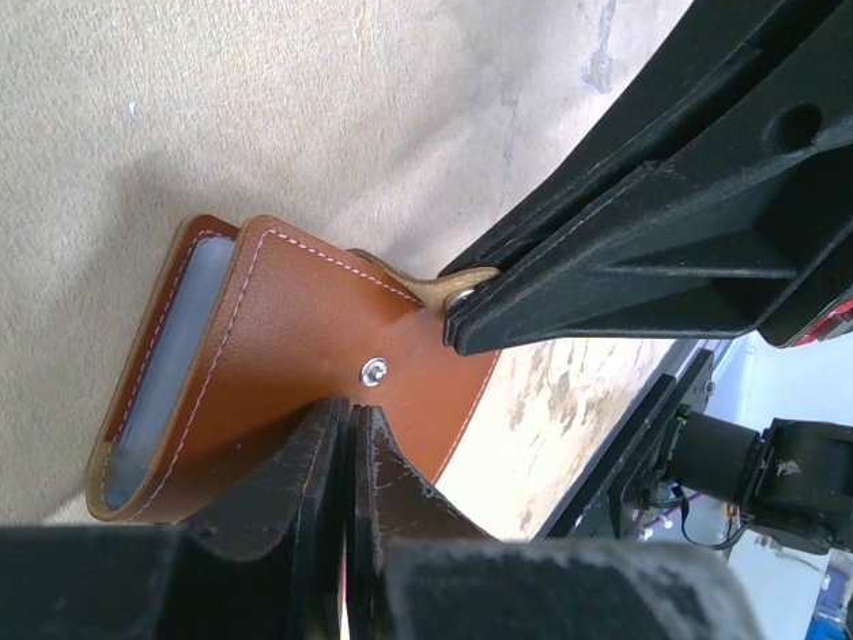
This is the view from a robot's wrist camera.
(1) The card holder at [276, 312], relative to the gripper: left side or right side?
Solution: Left
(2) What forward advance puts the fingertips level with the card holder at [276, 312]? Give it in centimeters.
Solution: 0.7 centimeters
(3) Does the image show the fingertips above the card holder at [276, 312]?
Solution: No
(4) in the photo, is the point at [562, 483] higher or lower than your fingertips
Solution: Lower
